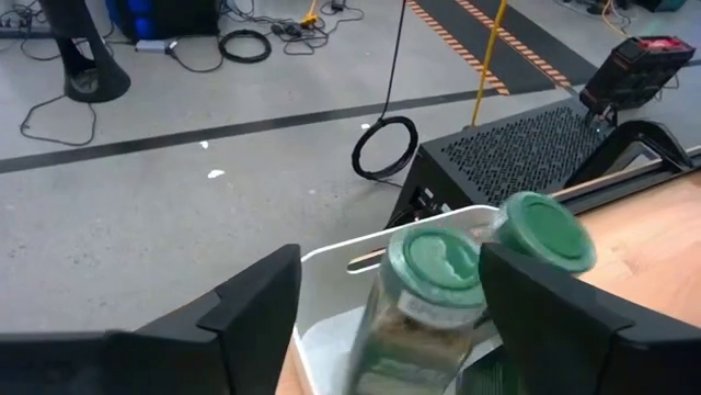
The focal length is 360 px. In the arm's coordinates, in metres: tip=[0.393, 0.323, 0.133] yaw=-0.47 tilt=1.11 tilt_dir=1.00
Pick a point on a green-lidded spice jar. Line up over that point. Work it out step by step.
Green-lidded spice jar: at (412, 346)
Where the gripper would land: (327, 383)
Offset right in the picture ≈ 0.024 m
Offset up in the picture ≈ -0.006 m, after correcting for the viewing angle (in raw pixels, the point is above the landing spot)
Picture right, in the arm's axes = (cos(yaw), sin(yaw)) = (cos(-0.47), sin(-0.47)) = (0.892, -0.453)
Picture up, in the arm's axes = (-sin(yaw), cos(yaw)) = (0.453, 0.892)
Move = offset right × picture right + offset up × picture up = 0.024 × (0.892, -0.453) + (-0.006) × (0.453, 0.892) = (0.019, -0.016) m
Target = tip + move = (0.393, 0.323) + (0.019, -0.016) = (0.412, 0.307) m
Distance to move = √(0.019² + (-0.016)²) = 0.025 m
Already lined up (within 0.02 m)? 0.025 ≥ 0.02, so no
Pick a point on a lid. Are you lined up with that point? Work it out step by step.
Lid: at (549, 232)
Where the gripper would land: (327, 383)
Offset right in the picture ≈ 0.078 m
Offset up in the picture ≈ 0.033 m
Picture right, in the arm's axes = (cos(yaw), sin(yaw)) = (cos(-0.47), sin(-0.47)) = (0.892, -0.453)
Picture up, in the arm's axes = (-sin(yaw), cos(yaw)) = (0.453, 0.892)
Move = offset right × picture right + offset up × picture up = 0.078 × (0.892, -0.453) + 0.033 × (0.453, 0.892) = (0.085, -0.006) m
Target = tip + move = (0.393, 0.323) + (0.085, -0.006) = (0.478, 0.317) m
Distance to move = √(0.085² + (-0.006)²) = 0.085 m
Lined up (within 0.02 m)? 0.085 ≥ 0.02, so no
